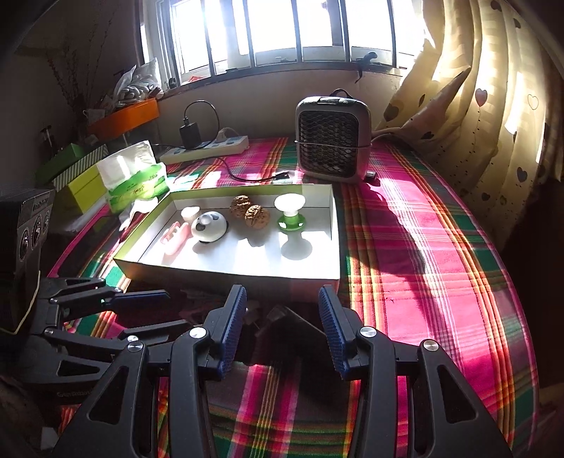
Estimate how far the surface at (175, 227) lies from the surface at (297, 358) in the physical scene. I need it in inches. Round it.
8 in
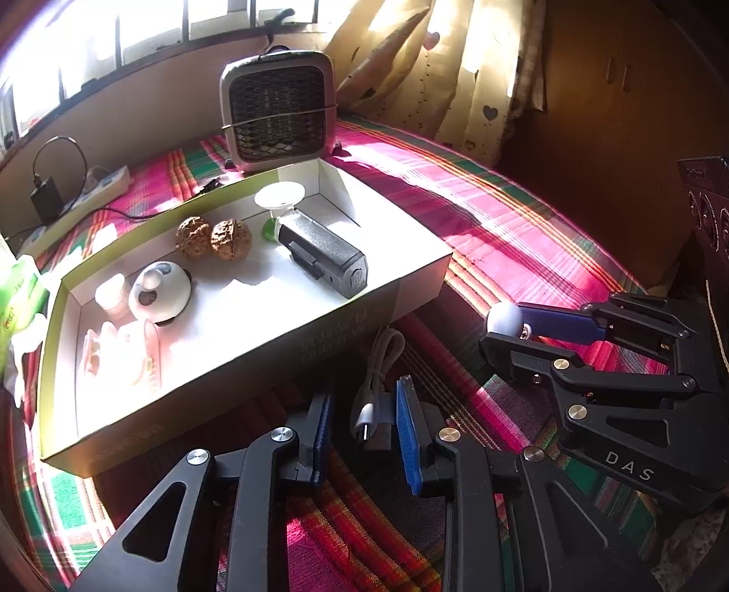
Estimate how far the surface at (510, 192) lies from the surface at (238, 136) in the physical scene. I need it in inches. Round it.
12 in
